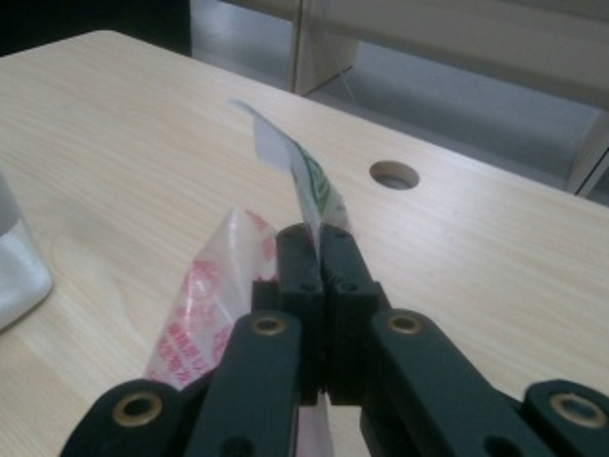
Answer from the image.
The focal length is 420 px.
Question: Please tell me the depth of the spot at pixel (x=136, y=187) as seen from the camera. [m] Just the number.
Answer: 0.367

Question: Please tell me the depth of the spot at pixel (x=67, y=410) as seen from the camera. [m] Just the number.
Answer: 0.222

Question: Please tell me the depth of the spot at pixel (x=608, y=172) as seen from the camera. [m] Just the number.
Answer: 1.576

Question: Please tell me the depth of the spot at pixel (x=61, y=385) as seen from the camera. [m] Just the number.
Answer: 0.231

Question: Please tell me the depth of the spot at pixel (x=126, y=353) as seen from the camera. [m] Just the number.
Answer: 0.251

